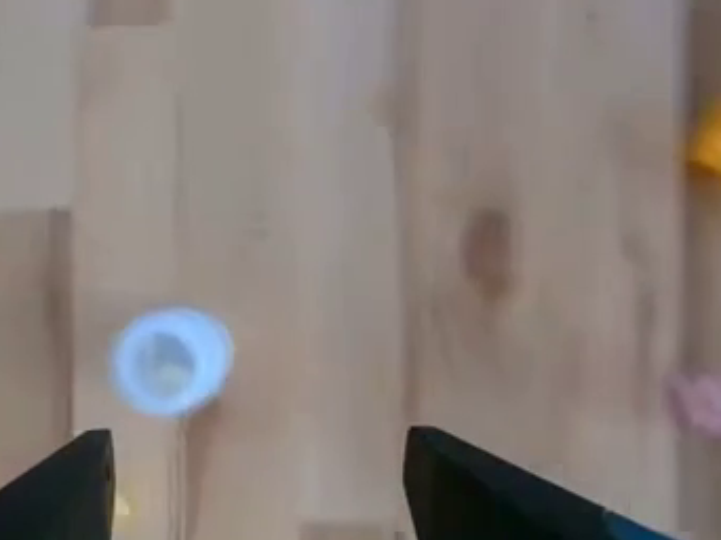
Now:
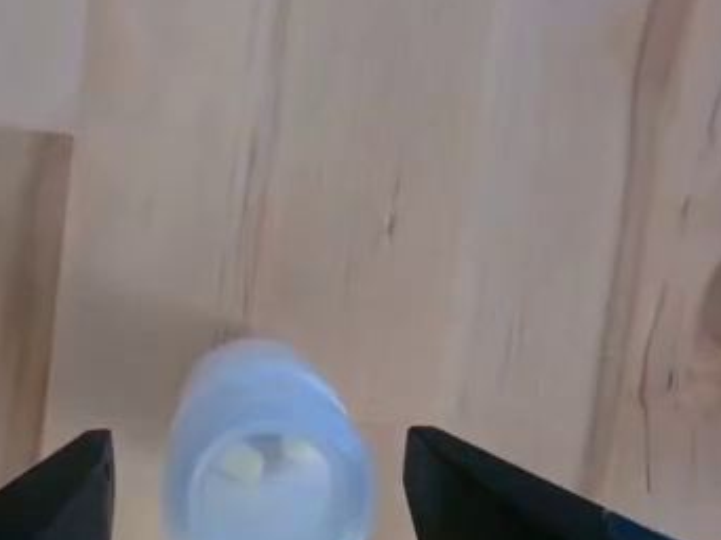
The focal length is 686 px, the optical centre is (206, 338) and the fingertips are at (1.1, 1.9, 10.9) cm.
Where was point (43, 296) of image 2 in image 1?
[64, 304]
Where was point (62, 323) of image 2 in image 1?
[77, 318]
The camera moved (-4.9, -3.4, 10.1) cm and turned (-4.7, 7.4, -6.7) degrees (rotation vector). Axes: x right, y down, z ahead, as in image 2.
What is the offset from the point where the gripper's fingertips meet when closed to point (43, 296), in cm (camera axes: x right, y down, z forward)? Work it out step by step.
In image 1: (64, 304)
Lens distortion: small
Corrected for the turn = (64, 304) rotated by (4.7, -7.4, 6.7) degrees = (-24, 223)
Disparity in y = 223 − 296 = -73 px
Pixels from centre = 223 − 338 = -115 px
Depth = (focal length × move down − pixels from centre × move ahead) ÷ disparity = (686 × (-3.4) − (-115) × 10.1) ÷ (-73) = (-2332.4 − (-1161.5)) ÷ (-73) = -1170.9 ÷ (-73) = 16.0 cm
Right of the camera = (x − centre x) × depth ÷ focal length = (43 − 206) × 16.0 ÷ 686 = -3.8 cm
Down from the camera = (y − centre y) × depth ÷ focal length = (296 − 338) × 16.0 ÷ 686 = -1.0 cm
Offset = (right, down, depth) − fingertips = (-3.8, -1.0, 16.0) − (1.1, 1.9, 10.9) = (-4.9, -2.9, 5.1) cm
Between the fingers? no
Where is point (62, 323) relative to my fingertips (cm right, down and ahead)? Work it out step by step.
In image 1: (77, 318)
Lens distortion: small
Corrected for the turn = (77, 318) rotated by (4.7, -7.4, 6.7) degrees = (-12, 239)
Disparity in y = 239 − 323 = -84 px
Pixels from centre = 239 − 338 = -99 px
Depth = (focal length × move down − pixels from centre × move ahead) ÷ disparity = (686 × (-3.4) − (-99) × 10.1) ÷ (-84) = (-2332.4 − (-999.9)) ÷ (-84) = -1332.5 ÷ (-84) = 15.9 cm
Right of the camera = (x − centre x) × depth ÷ focal length = (62 − 206) × 15.9 ÷ 686 = -3.3 cm
Down from the camera = (y − centre y) × depth ÷ focal length = (323 − 338) × 15.9 ÷ 686 = -0.3 cm
Offset = (right, down, depth) − fingertips = (-3.3, -0.3, 15.9) − (1.1, 1.9, 10.9) = (-4.4, -2.2, 5.0) cm
Between the fingers? no
